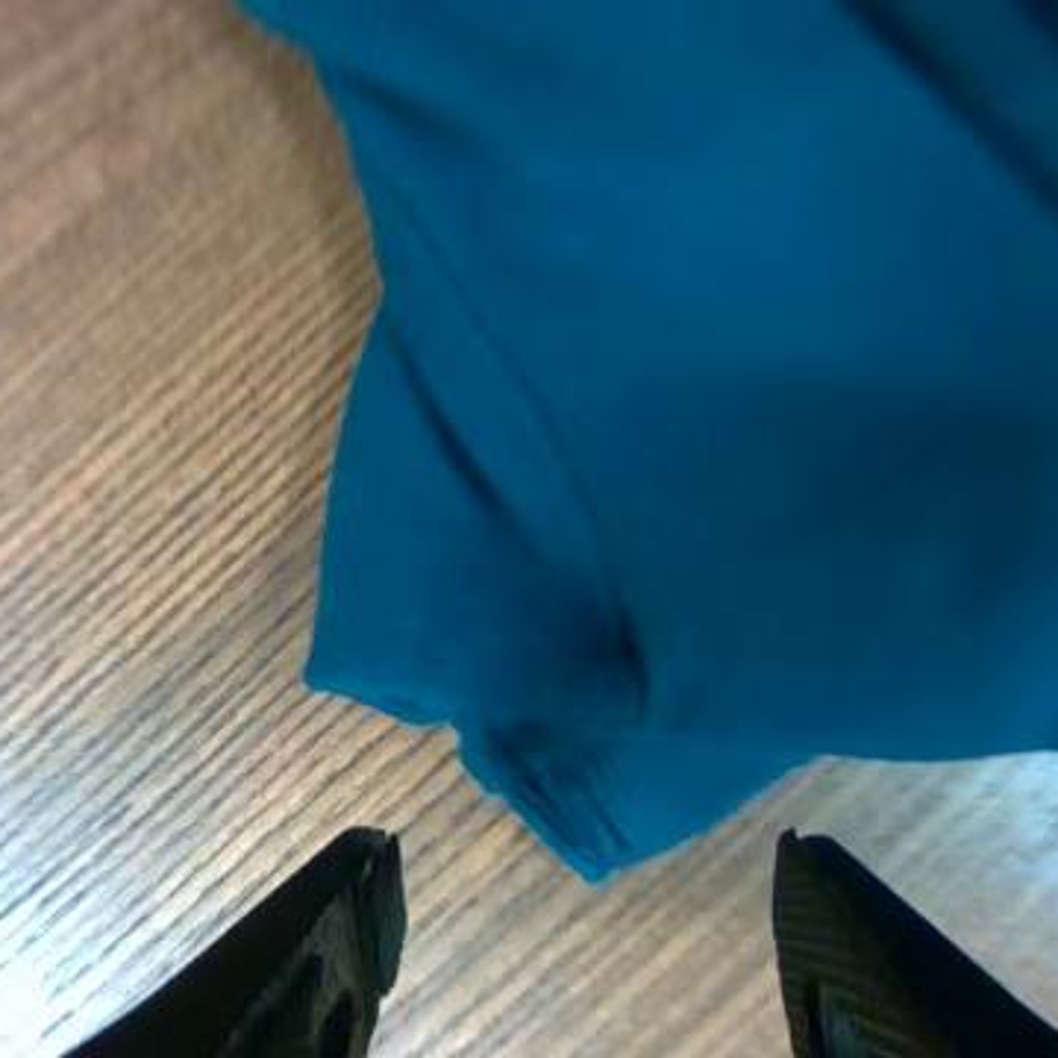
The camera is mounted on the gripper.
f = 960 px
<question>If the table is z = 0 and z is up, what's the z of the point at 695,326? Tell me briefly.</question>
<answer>Its height is 0.0in.</answer>
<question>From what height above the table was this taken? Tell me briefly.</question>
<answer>The camera is at 5.2in.</answer>
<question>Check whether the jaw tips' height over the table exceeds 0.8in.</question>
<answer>yes</answer>
